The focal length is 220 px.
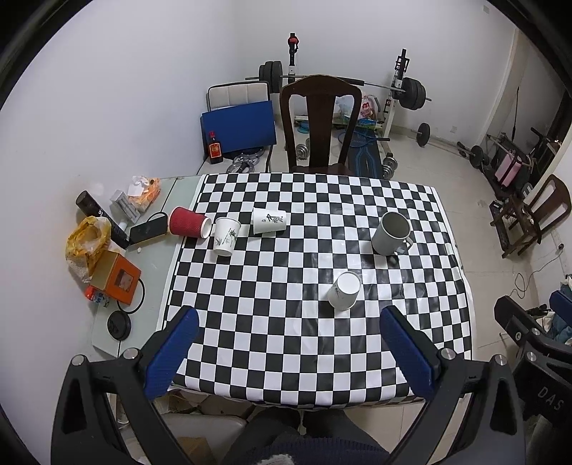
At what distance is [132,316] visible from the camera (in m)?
0.47

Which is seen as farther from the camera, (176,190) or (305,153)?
(305,153)

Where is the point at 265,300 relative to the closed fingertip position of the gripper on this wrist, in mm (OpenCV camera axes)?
(-51, 104, 375)

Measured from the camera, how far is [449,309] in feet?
1.51

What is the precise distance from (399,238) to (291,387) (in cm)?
42.0

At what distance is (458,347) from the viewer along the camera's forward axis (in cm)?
40.1

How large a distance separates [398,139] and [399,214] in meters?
2.12

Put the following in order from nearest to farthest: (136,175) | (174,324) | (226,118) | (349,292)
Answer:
1. (174,324)
2. (349,292)
3. (136,175)
4. (226,118)

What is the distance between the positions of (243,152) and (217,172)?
212mm

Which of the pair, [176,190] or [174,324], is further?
[176,190]

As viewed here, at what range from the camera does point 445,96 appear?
1530 mm

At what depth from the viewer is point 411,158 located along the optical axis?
6.182 feet

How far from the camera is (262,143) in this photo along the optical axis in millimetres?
1251

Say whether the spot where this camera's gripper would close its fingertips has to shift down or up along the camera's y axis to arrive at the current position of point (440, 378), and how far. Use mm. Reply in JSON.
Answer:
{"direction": "down", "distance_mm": 17}

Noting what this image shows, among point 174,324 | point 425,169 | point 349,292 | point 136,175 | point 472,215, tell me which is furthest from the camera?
point 425,169

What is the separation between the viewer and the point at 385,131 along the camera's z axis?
1868 millimetres

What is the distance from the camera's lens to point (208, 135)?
45.07 inches

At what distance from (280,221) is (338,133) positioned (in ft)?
5.95

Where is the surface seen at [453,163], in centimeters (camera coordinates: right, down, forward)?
(193.9, -91.0, 189.8)

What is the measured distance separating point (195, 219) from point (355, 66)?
6.871ft

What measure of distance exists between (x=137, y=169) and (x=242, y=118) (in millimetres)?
737

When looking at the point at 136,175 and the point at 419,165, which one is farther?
the point at 419,165

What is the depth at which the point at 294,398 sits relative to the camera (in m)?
0.38

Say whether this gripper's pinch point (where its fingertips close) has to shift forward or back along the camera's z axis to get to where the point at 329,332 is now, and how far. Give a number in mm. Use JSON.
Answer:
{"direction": "forward", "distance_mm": 330}

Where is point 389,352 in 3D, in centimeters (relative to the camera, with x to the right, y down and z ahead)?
(23.7, 25.9, 42.4)

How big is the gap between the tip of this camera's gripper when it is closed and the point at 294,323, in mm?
377

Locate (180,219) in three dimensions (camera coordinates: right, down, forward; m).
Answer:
(-0.293, -0.060, 0.545)
